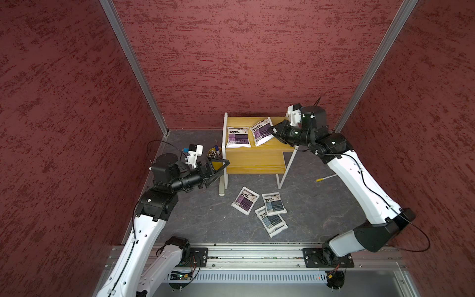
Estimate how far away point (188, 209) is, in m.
0.891
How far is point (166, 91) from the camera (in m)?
1.040
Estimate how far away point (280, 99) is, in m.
1.083
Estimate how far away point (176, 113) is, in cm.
117.2
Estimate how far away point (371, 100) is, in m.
0.957
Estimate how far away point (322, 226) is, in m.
0.845
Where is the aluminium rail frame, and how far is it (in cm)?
(308, 269), 73.2 cm
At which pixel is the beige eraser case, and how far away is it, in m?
(222, 183), 0.932 m
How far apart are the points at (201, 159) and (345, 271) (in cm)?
86.5
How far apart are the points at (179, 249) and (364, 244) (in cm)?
57.6
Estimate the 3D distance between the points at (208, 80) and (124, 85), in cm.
40.3
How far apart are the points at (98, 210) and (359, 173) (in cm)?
90.4
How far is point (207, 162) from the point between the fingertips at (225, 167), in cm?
10.1
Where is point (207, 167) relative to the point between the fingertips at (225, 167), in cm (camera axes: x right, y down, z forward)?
-4.2, -1.0, -9.4
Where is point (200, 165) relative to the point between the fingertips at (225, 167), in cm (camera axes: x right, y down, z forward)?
-6.9, -1.6, -7.6
